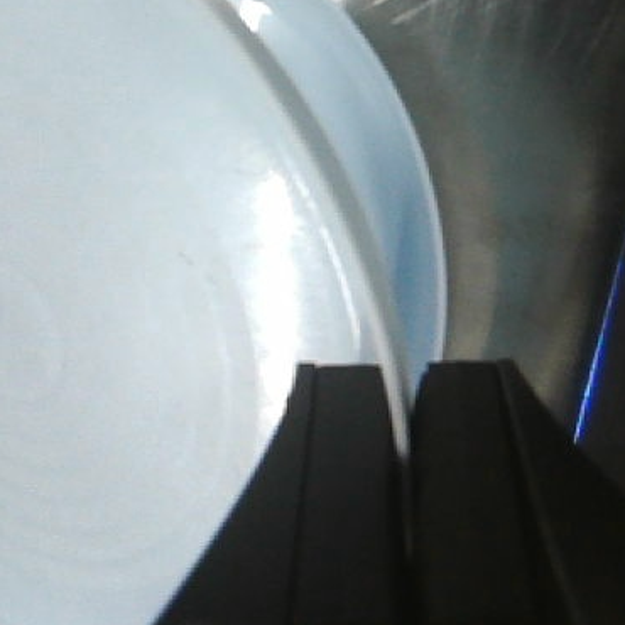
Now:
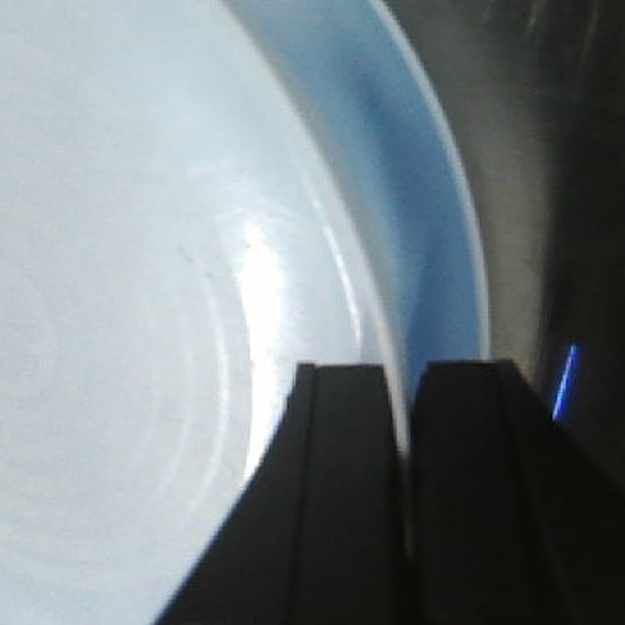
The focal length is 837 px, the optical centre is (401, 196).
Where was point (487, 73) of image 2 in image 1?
[444, 95]
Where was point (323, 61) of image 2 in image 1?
[324, 89]
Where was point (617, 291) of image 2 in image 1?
[543, 254]
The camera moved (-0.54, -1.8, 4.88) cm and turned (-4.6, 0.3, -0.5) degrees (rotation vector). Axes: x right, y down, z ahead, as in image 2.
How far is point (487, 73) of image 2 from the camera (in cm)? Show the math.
Match in image 1: (444, 95)
Lens distortion: small
Without the rotation = (444, 95) rotated by (4.6, -0.3, 0.5) degrees = (441, 26)
Disparity in y = 26 - 73 = -47 px
Pixels from centre = 26 - 196 = -170 px
Depth = (focal length * move down - pixels from centre * move ahead) / disparity = (837 * (-1.8) - (-170) * 4.88) / (-47) = (-1506.6 - (-829.6)) / (-47) = -677 / (-47) = 14.4 cm
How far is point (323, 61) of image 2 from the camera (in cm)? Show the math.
Match in image 1: (324, 89)
Lens distortion: small
Without the rotation = (324, 89) rotated by (4.6, -0.3, 0.5) degrees = (320, 19)
Disparity in y = 19 - 61 = -42 px
Pixels from centre = 19 - 196 = -177 px
Depth = (focal length * move down - pixels from centre * move ahead) / disparity = (837 * (-1.8) - (-177) * 4.88) / (-42) = (-1506.6 - (-863.76)) / (-42) = -642.84 / (-42) = 15.3 cm
